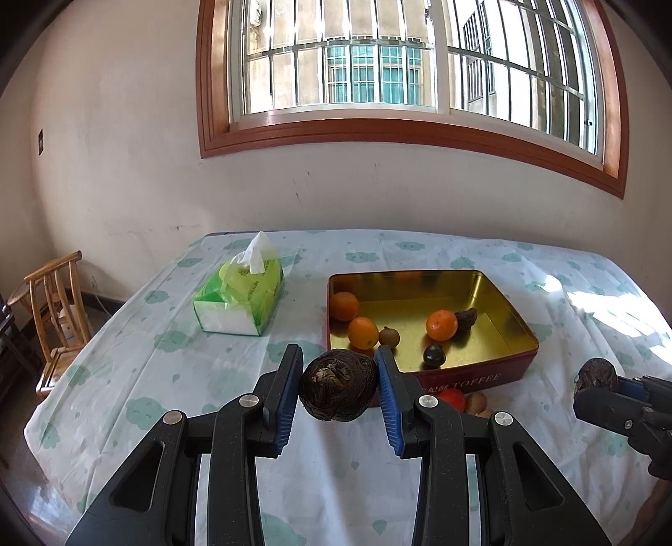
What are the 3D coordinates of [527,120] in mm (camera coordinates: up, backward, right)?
(616, -620, 712)

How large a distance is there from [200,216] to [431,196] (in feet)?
2.543

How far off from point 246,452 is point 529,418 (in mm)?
281

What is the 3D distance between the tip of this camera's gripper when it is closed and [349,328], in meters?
0.166

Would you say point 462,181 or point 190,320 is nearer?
point 190,320

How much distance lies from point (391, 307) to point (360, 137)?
1.607ft

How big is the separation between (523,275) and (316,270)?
0.425 metres

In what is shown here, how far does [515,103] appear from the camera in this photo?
60.1cm

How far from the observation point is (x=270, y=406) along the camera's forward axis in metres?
0.075

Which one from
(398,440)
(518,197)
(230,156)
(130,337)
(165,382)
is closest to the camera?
(398,440)

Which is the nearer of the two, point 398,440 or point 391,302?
point 398,440

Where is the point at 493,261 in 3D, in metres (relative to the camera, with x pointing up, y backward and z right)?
(0.049, -0.483, 0.334)

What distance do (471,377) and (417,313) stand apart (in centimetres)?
14.7

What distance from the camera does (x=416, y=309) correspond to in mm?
361

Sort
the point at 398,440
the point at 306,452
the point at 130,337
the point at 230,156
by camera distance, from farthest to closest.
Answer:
the point at 230,156 > the point at 130,337 > the point at 306,452 > the point at 398,440

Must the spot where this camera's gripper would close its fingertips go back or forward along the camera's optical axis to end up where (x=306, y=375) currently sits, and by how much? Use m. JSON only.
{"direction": "back", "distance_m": 0.026}

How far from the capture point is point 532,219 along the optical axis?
2.047ft

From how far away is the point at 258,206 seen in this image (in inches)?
30.29

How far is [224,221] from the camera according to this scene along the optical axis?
81.8 cm

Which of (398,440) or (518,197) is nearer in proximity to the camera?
(398,440)

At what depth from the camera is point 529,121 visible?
2.030 feet

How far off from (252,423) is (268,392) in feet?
0.048

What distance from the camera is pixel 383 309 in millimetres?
365

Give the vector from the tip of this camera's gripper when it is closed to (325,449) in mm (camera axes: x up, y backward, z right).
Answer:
(-111, -65, -10)

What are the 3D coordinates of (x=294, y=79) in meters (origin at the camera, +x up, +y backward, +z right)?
(0.744, -0.708, -0.158)

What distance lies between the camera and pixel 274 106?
77.3 cm

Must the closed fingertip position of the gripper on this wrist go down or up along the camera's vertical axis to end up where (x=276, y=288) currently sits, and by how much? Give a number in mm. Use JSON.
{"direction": "up", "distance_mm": 29}
